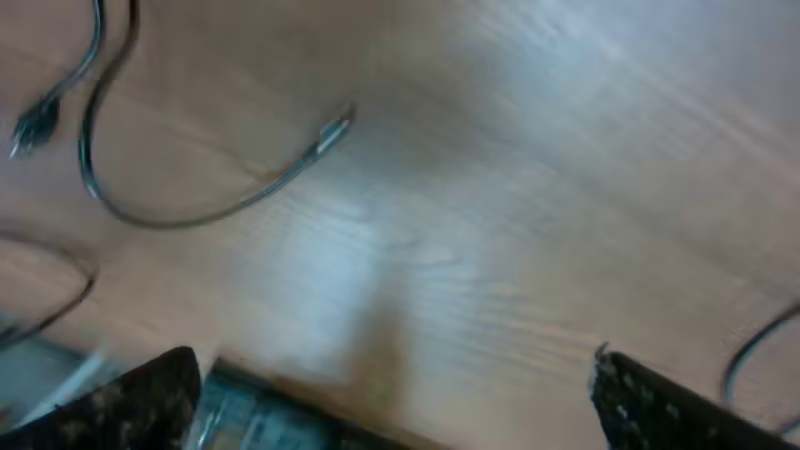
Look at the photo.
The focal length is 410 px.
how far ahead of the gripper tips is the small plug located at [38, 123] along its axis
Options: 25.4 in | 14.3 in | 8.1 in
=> 8.1 in
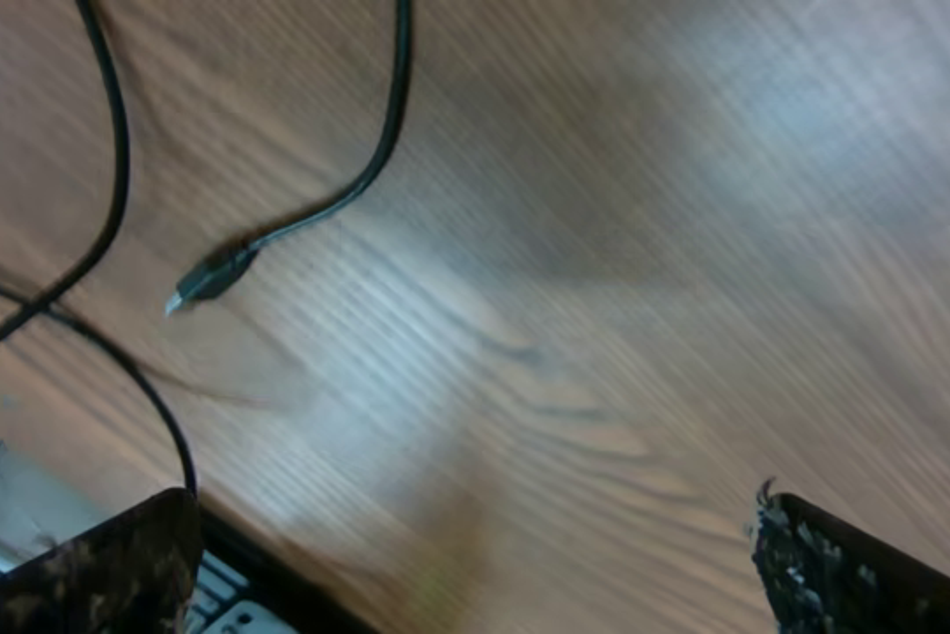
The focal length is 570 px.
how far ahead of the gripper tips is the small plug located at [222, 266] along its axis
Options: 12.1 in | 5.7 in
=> 5.7 in
